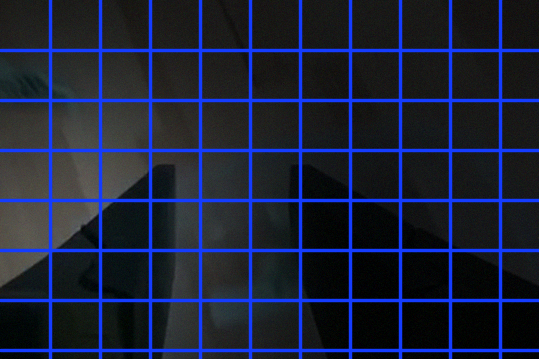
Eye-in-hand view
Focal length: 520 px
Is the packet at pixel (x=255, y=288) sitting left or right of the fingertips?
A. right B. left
A. right
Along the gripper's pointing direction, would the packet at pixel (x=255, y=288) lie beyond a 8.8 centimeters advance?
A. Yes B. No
B. No
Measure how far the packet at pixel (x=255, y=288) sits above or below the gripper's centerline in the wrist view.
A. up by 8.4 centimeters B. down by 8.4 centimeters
B. down by 8.4 centimeters
